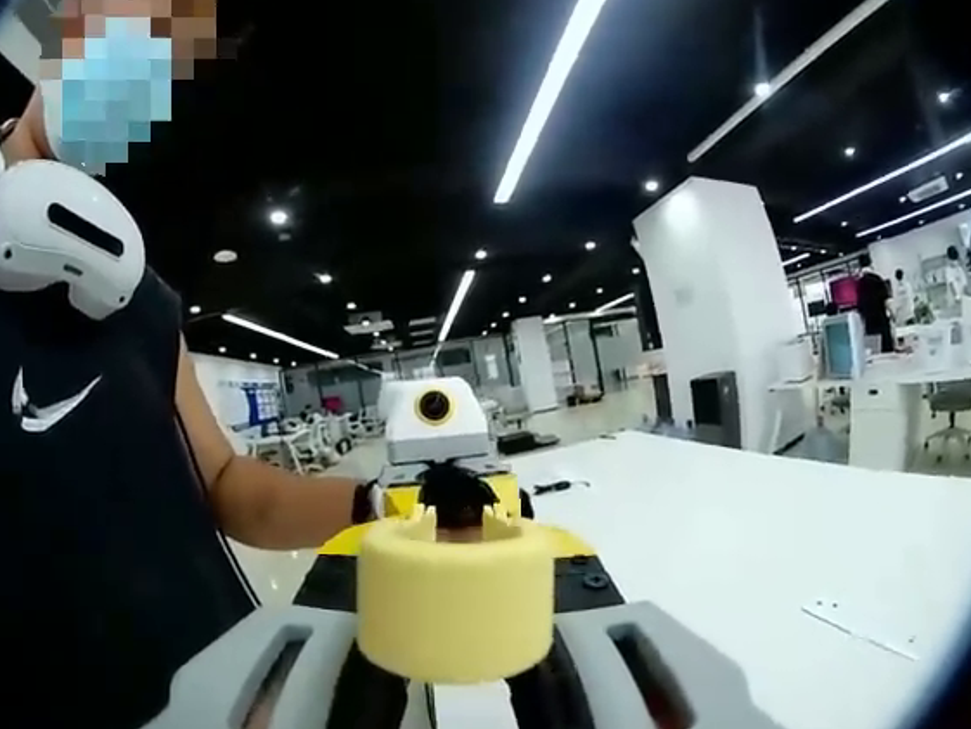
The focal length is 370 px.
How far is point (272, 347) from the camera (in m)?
4.822
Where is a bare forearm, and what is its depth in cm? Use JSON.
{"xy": [267, 506], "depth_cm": 34.3}
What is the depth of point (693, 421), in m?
2.766
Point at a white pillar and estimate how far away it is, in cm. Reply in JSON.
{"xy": [532, 352], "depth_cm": 485.2}
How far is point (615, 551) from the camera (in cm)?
72.2
